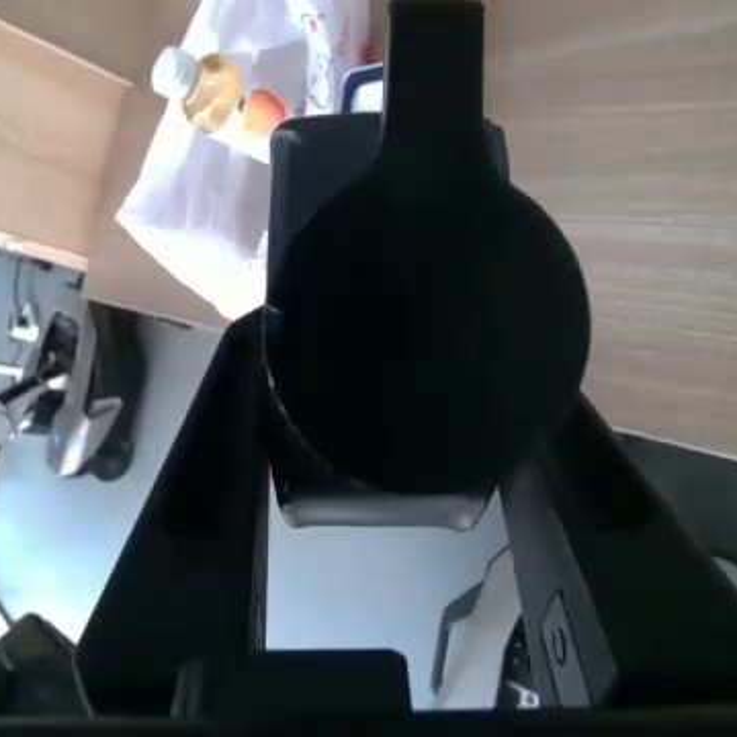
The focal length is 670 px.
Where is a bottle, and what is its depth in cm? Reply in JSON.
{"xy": [232, 111], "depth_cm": 56.2}
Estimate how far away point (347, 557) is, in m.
1.578
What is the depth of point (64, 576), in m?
2.440
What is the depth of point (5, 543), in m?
2.861
